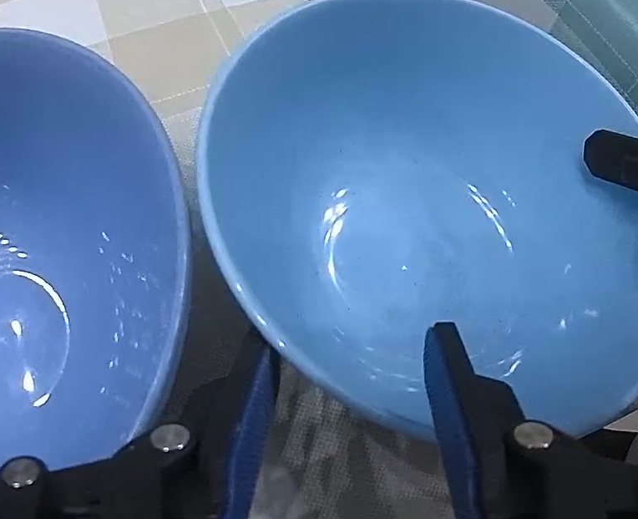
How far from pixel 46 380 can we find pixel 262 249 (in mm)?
96

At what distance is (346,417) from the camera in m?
0.199

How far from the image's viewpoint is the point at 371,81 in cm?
19.6

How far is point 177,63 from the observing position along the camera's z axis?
0.866 feet

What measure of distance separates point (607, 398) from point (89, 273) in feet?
0.565

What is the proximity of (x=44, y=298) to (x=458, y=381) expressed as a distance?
155 millimetres

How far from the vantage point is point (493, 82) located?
0.195 m

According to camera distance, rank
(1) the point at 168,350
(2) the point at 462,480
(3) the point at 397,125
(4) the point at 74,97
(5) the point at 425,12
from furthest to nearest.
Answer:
(3) the point at 397,125 → (5) the point at 425,12 → (4) the point at 74,97 → (1) the point at 168,350 → (2) the point at 462,480

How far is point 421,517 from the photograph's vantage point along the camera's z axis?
0.602 feet

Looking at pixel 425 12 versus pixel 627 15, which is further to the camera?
pixel 627 15

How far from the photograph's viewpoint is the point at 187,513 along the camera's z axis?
70mm

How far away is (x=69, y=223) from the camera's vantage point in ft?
0.565

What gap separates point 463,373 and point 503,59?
146 mm

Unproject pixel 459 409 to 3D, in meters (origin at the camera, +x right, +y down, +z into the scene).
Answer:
(0.025, 0.028, 0.089)

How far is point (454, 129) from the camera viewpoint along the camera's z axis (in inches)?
8.15

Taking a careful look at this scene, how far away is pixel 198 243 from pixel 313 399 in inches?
3.23

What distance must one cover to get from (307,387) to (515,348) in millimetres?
82

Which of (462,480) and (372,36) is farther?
(372,36)

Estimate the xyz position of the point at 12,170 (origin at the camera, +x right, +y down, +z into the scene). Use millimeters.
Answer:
(-118, -31, 169)

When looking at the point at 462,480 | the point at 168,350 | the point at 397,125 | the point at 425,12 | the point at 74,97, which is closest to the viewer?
the point at 462,480

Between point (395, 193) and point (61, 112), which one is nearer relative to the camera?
point (61, 112)

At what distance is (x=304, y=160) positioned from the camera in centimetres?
19.1

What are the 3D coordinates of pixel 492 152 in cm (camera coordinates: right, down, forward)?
(7.3, -4.4, 20.5)
